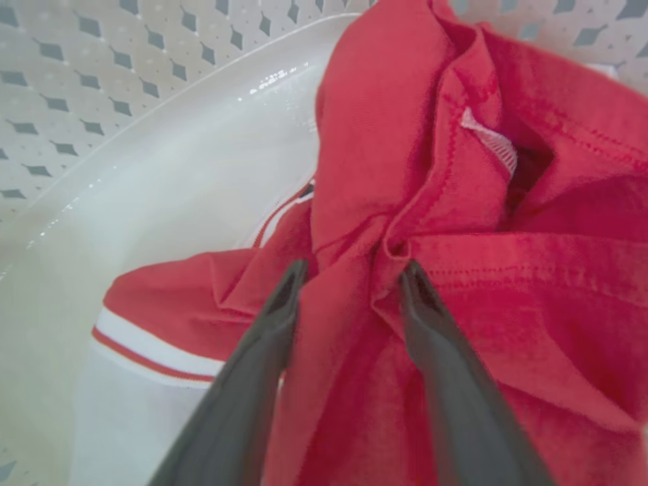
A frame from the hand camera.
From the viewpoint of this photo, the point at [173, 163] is 15.8 cm away.
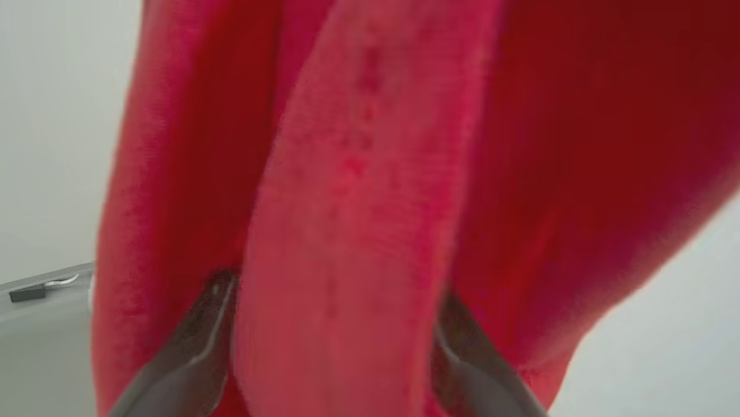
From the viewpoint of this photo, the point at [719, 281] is 46.0 cm away.
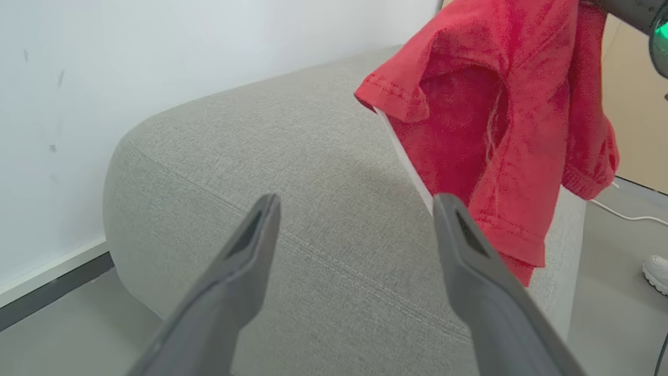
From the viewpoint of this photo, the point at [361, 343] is 33.7 cm away.
